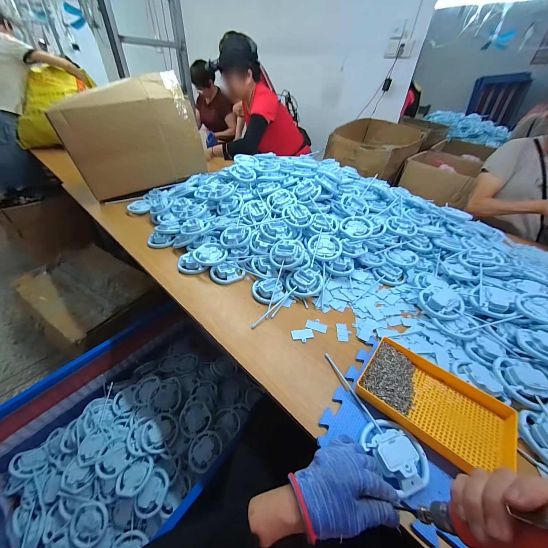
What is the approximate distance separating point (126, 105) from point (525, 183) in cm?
175.6

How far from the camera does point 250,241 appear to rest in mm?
778

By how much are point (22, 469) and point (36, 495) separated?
0.341 ft

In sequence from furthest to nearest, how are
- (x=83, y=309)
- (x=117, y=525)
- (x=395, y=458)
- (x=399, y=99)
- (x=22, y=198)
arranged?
1. (x=399, y=99)
2. (x=22, y=198)
3. (x=83, y=309)
4. (x=117, y=525)
5. (x=395, y=458)

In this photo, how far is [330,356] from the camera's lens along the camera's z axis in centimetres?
55.0

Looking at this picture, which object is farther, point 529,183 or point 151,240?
point 529,183

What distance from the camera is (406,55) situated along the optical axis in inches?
75.67

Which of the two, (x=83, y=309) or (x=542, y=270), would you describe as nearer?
(x=542, y=270)

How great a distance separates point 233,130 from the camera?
232.4 centimetres

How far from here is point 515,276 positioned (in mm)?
749

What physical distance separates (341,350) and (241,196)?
64.7 cm

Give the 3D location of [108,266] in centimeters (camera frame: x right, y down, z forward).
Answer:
(-105.2, -4.8, 152.1)

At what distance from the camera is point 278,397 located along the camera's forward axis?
47.9cm

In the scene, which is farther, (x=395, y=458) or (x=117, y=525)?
(x=117, y=525)

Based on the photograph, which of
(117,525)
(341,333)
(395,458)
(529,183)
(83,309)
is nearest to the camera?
(395,458)

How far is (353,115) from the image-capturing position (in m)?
2.270

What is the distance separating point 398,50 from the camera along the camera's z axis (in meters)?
1.927

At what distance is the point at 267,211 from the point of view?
0.839 m

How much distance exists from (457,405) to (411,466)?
184 mm

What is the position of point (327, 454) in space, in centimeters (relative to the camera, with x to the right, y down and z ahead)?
(7.3, 24.4, 32.3)

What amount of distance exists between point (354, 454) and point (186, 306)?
1.617ft

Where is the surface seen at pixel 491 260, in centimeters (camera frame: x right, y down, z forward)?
(67.2, -4.2, 73.9)

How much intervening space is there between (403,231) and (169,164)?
107.2 cm
